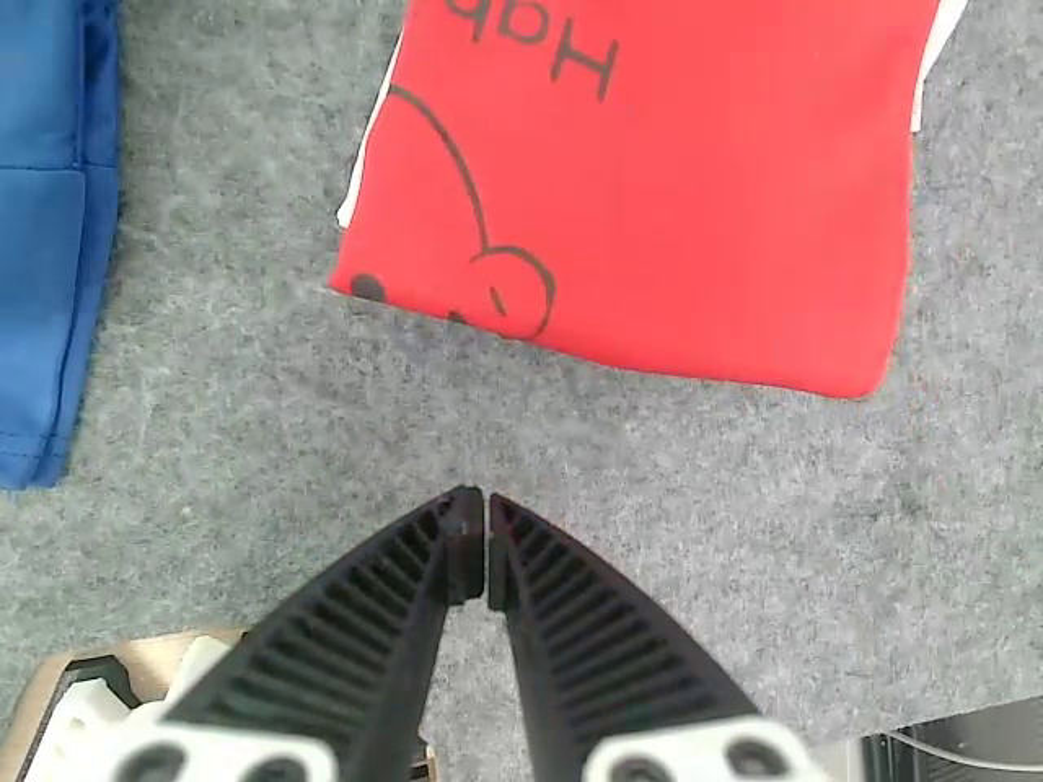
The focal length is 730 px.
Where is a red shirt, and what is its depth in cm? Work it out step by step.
Position in the image: (652, 178)
Endpoints: (367, 127), (908, 200)
Size in the image = √((908 - 367)² + (200 - 127)²) = 546 px
True size ≈ 14.0 cm
Depth = focal length × true size / size in the image = 730 × 14.0 / 546 = 18.7 cm
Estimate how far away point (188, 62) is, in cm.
23.0
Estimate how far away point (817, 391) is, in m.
0.20
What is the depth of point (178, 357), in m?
0.24
